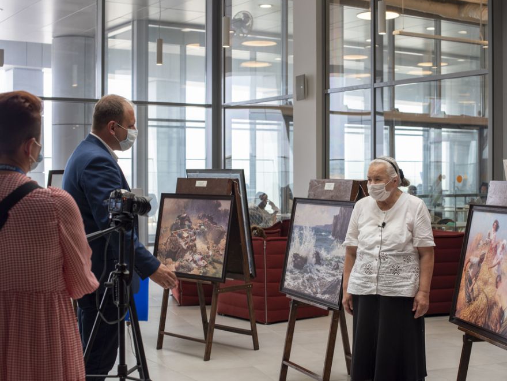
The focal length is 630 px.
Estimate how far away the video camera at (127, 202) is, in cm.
268.4
